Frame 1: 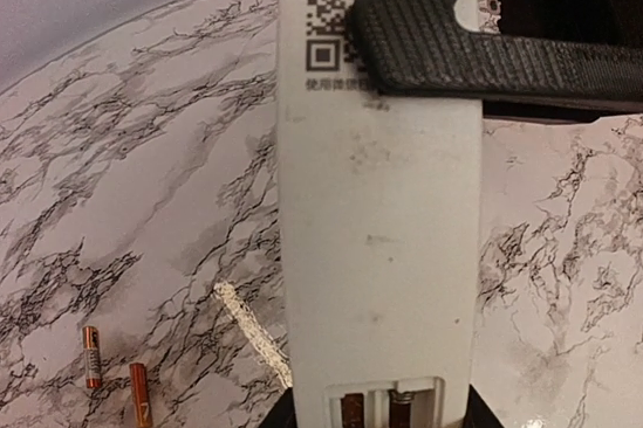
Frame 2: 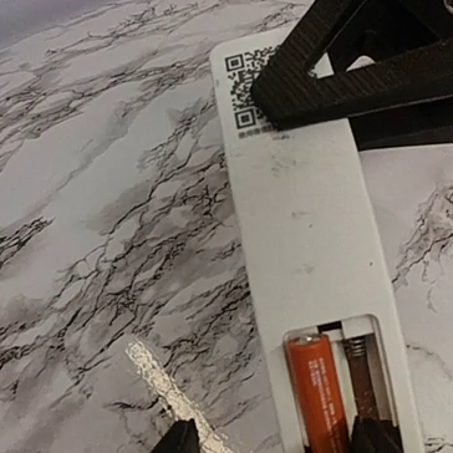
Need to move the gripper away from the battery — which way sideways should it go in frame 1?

right

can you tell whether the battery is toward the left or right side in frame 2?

right

